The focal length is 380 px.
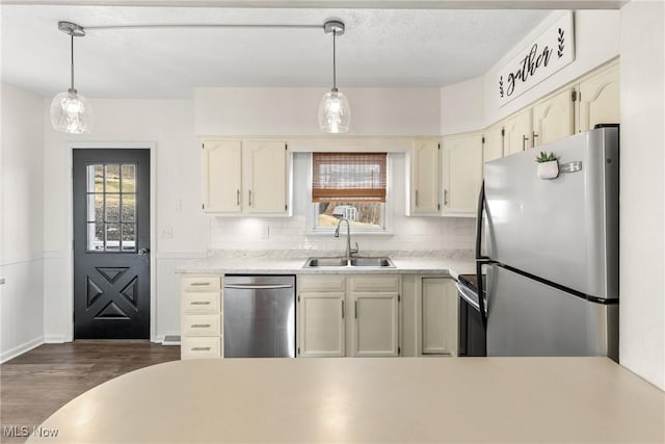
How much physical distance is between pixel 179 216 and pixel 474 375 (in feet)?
11.7

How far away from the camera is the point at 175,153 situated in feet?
12.8

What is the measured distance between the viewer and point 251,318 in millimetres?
3080

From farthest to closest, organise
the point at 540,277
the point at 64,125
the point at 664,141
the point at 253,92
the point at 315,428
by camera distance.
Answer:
the point at 253,92 → the point at 64,125 → the point at 540,277 → the point at 664,141 → the point at 315,428

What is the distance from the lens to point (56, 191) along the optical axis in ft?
12.9

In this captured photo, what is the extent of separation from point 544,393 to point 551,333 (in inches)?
20.6

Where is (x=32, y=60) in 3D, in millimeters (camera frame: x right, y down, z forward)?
(-2291, -1231, 2932)

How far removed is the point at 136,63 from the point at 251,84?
90cm

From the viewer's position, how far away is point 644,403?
799mm

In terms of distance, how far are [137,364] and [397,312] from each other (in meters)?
2.32

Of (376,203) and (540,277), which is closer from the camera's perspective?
(540,277)

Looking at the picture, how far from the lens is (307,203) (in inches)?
150

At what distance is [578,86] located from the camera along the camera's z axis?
192cm

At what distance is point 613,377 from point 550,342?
37cm

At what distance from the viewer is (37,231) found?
3.85 meters

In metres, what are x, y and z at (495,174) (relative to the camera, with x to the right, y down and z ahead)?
(0.74, -0.22, 1.76)

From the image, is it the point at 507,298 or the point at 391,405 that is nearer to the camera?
the point at 391,405

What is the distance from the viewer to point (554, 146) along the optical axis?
1.29 metres

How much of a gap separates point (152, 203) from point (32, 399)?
6.14ft

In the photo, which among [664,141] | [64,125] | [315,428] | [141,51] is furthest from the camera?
[141,51]

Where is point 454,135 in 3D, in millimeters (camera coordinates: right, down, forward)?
(1071, -757, 3365)

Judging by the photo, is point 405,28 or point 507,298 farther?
point 405,28

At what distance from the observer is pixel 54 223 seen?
12.9 ft
